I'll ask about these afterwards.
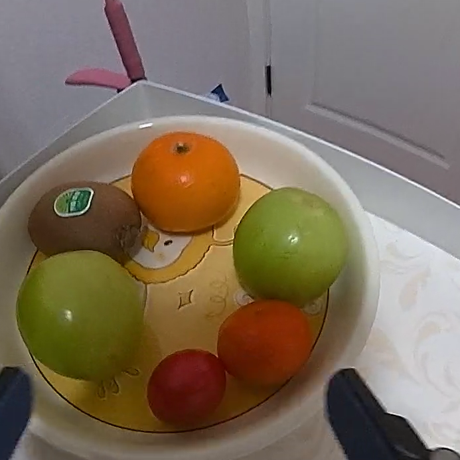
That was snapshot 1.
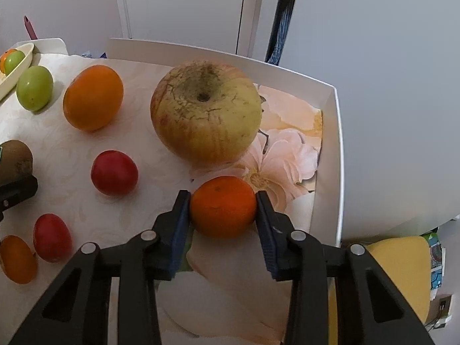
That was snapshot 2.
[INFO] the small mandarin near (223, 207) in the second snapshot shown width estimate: 34 mm
